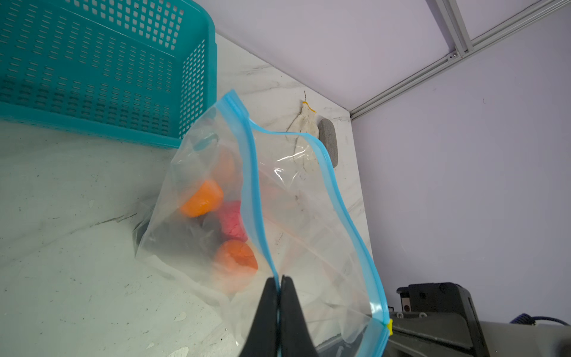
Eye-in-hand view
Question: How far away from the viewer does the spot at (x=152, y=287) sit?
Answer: 30.6 cm

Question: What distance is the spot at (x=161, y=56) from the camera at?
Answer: 40.0 cm

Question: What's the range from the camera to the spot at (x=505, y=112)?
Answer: 55.1 cm

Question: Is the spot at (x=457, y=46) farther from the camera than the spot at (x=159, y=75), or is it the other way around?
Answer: the spot at (x=457, y=46)

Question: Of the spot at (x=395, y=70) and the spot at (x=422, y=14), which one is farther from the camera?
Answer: the spot at (x=395, y=70)

